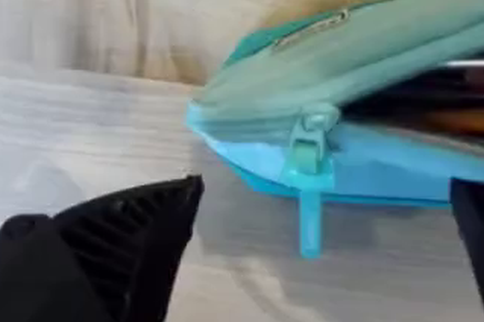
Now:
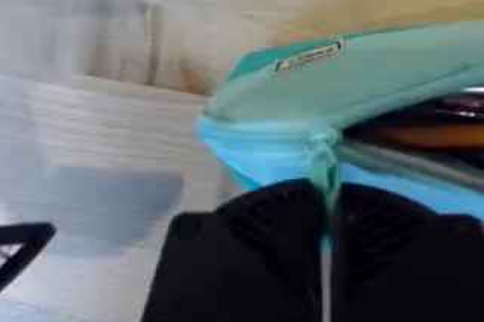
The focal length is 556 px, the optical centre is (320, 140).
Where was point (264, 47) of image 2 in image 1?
[264, 28]
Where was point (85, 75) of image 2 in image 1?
[69, 68]
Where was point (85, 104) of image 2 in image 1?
[71, 100]
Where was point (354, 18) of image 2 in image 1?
out of view
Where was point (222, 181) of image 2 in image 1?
[224, 179]
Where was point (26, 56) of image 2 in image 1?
[4, 51]
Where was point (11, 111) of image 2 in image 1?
out of view
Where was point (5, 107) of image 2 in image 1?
out of view
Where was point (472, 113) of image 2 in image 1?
out of view
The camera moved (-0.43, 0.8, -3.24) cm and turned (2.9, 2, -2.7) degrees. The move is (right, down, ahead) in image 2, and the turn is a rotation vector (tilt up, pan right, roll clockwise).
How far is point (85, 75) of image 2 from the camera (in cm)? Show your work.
In image 1: (69, 68)
Lens distortion: small
Without the rotation = (69, 68) rotated by (-2.9, -2, 2.7) degrees = (50, 83)
Shift in x = 50 - 85 = -35 px
Pixels from centre = 50 - 320 = -270 px
Depth = (focal length * move right - pixels from centre * move ahead) / shift = (556 * (-0.43) - (-270) * (-3.24)) / (-35) = (-239.08 - 874.8) / (-35) = -1113.88 / (-35) = 31.8 cm
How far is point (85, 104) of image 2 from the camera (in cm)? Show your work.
In image 1: (71, 100)
Lens distortion: small
Without the rotation = (71, 100) rotated by (-2.9, -2, 2.7) degrees = (50, 115)
Shift in x = 50 - 85 = -35 px
Pixels from centre = 50 - 320 = -270 px
Depth = (focal length * move right - pixels from centre * move ahead) / shift = (556 * (-0.43) - (-270) * (-3.24)) / (-35) = (-239.08 - 874.8) / (-35) = -1113.88 / (-35) = 31.8 cm
